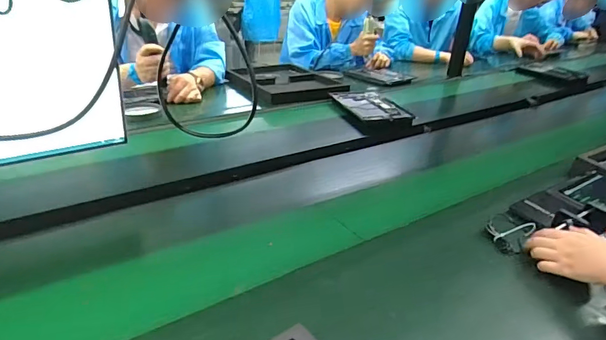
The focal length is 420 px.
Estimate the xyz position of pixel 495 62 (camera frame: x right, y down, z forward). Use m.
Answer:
(0.804, -0.449, 1.747)

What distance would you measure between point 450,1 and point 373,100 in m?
0.81

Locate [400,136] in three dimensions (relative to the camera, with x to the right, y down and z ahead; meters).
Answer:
(0.247, -0.085, 1.056)

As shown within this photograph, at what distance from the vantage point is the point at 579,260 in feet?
1.89

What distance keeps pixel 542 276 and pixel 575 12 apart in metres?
2.00

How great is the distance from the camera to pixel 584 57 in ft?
6.68

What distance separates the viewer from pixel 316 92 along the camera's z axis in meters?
1.31

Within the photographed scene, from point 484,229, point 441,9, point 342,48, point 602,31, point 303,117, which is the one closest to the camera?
point 484,229

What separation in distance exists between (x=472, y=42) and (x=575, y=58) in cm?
65.8

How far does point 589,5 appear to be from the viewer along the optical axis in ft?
6.79

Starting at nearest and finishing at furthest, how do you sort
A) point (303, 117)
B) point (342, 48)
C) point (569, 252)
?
point (569, 252), point (303, 117), point (342, 48)

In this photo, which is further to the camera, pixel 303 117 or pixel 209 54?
pixel 209 54

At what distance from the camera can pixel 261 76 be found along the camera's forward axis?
147.9 cm

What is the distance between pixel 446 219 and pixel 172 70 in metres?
1.08

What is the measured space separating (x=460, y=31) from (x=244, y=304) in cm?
129.9

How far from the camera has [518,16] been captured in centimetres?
201.9

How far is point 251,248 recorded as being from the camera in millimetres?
651

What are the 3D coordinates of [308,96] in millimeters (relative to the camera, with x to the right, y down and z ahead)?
(17, -232, 1309)

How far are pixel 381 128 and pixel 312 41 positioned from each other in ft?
2.32

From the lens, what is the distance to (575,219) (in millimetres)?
679

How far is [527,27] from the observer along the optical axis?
2058 millimetres

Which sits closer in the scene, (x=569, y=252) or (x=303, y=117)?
(x=569, y=252)

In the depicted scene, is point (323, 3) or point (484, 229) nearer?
point (484, 229)
